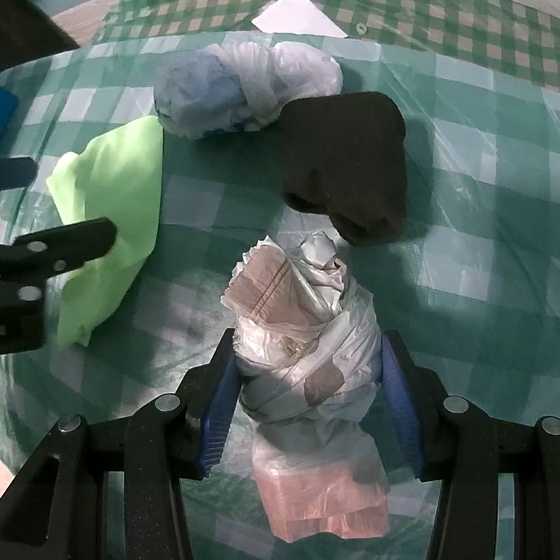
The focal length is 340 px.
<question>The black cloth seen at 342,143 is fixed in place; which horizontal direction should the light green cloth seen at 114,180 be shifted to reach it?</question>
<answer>right</answer>
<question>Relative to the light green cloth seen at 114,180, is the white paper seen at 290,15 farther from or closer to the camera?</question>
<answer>farther</answer>
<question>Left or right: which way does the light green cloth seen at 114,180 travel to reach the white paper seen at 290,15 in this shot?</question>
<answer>right</answer>
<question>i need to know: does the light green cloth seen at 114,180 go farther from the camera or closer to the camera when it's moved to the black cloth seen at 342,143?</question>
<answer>closer</answer>
